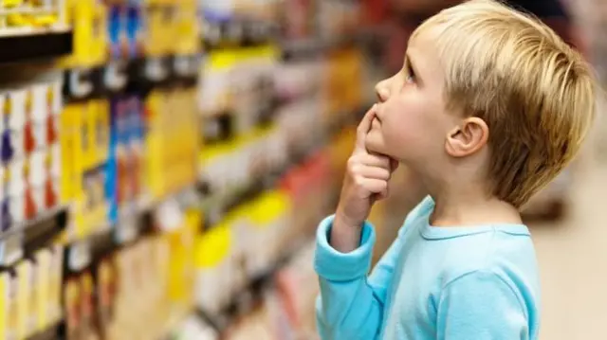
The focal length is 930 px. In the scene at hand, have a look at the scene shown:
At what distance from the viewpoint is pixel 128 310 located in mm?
2402

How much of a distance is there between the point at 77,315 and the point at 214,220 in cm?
98

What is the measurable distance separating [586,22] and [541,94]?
7972 mm

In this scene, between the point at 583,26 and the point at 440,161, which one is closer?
the point at 440,161

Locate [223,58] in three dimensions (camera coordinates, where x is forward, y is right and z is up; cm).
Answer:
(309, -27, 37)

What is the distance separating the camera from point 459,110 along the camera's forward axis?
4.52 ft

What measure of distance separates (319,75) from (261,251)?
1.35 m

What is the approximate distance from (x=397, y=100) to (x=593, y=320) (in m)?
3.16

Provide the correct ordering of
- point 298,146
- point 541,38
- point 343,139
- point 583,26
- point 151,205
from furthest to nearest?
point 583,26, point 343,139, point 298,146, point 151,205, point 541,38

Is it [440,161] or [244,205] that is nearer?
[440,161]

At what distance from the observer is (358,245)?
4.94 ft

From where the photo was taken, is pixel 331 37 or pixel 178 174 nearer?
pixel 178 174

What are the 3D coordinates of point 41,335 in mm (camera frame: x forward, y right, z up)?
(1929, -546, -346)

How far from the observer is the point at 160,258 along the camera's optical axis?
2.61m

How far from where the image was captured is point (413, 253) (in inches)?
56.7

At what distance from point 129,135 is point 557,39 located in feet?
4.10

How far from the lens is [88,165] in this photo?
213cm

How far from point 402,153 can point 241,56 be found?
194cm

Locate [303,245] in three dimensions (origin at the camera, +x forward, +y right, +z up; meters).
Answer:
(4.11, 0.00, -0.34)

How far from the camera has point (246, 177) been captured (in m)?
3.37

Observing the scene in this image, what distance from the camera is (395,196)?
524 centimetres

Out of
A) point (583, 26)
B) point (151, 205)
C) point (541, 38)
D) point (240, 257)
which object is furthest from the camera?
point (583, 26)

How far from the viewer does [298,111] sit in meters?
4.18
